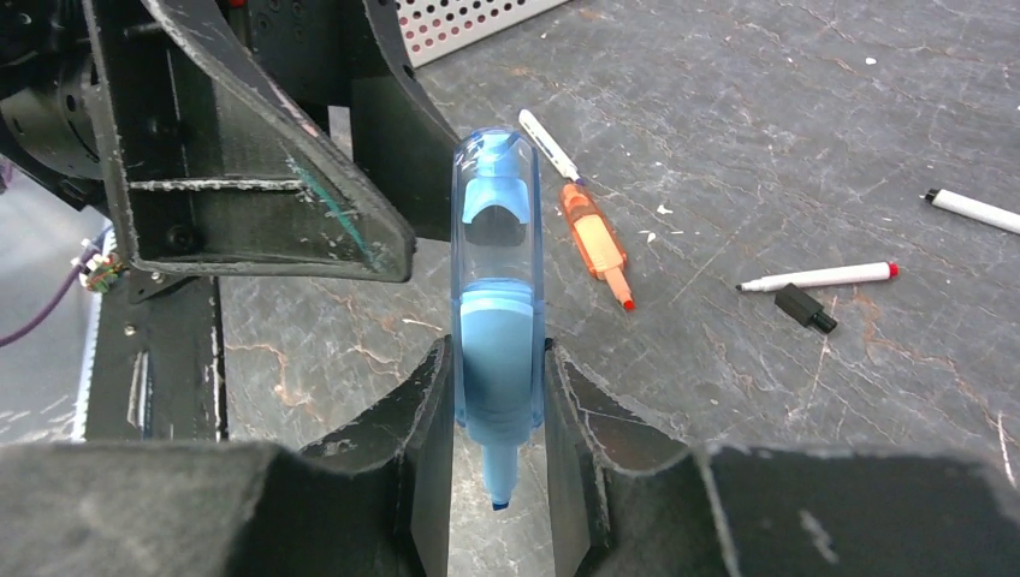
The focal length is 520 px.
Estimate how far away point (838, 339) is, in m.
0.289
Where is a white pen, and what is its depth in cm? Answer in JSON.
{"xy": [879, 271], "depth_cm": 29.5}
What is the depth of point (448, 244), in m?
0.409
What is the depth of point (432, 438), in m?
0.088
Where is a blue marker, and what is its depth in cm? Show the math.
Pixel: (497, 216)
Edge pixels: (454, 320), (543, 318)
Span in the image = √((543 − 454)² + (320 − 318)²) = 89 px
Actual span ≈ 2.3 cm
Depth = focal length × actual span / span in the image = 520 × 2.3 / 89 = 13.4 cm
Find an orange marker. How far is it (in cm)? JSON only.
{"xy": [604, 255], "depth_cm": 34.7}
